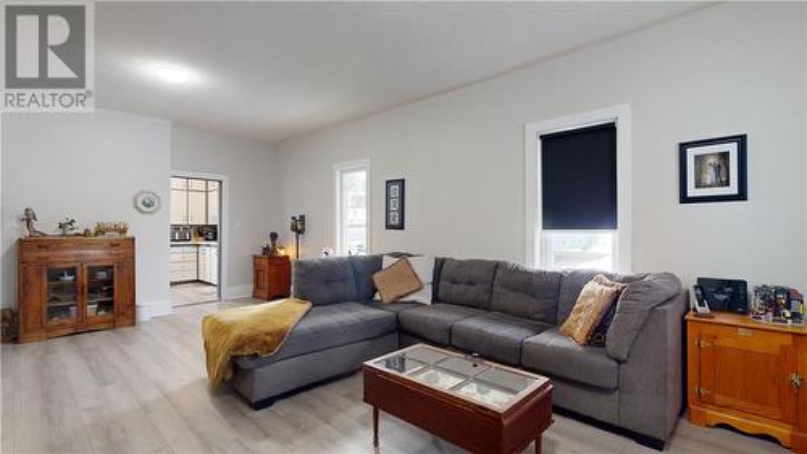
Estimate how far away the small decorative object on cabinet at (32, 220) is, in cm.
435.9
